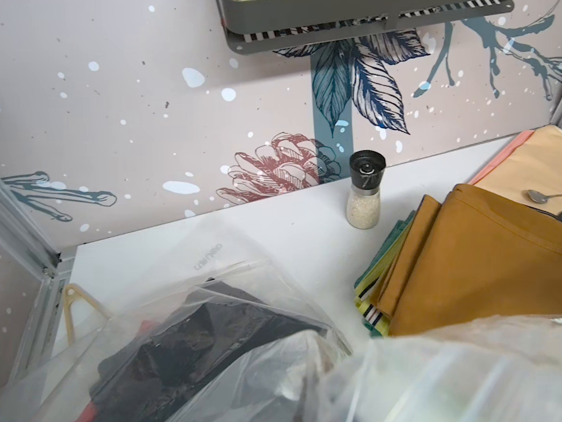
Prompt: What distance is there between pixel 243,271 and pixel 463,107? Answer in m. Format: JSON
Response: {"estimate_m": 0.60}

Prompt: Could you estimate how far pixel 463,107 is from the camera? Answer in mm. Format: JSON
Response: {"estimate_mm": 703}

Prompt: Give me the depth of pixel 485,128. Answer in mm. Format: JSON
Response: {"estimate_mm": 753}

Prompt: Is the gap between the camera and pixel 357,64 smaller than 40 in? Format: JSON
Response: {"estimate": true}

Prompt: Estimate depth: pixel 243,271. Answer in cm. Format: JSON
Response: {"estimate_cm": 57}

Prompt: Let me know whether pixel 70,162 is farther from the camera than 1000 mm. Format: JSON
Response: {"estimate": false}

